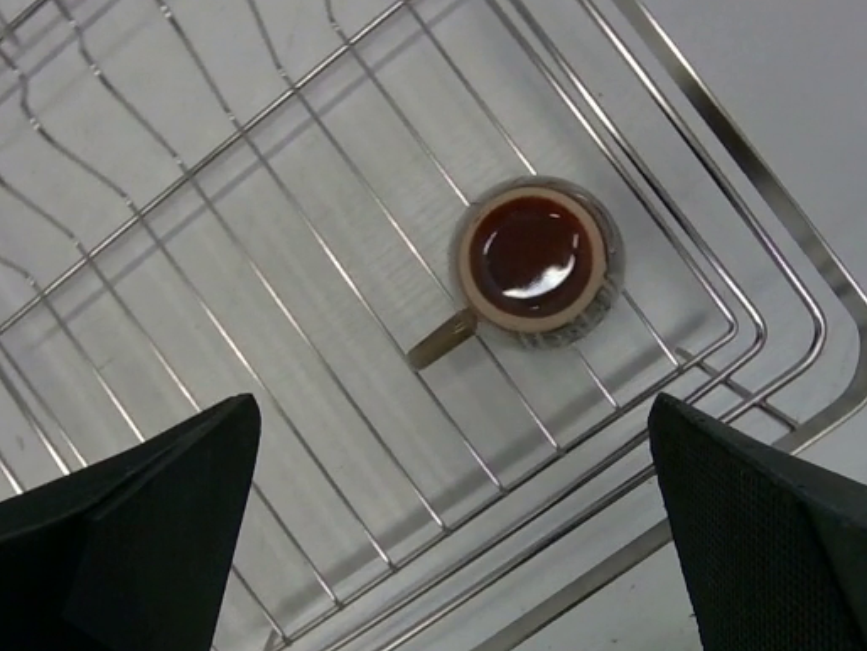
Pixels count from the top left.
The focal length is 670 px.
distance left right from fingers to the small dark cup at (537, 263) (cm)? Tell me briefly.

Maybe 2.4 cm to the right.

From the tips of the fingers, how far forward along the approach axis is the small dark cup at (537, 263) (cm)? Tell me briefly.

Approximately 4.9 cm.

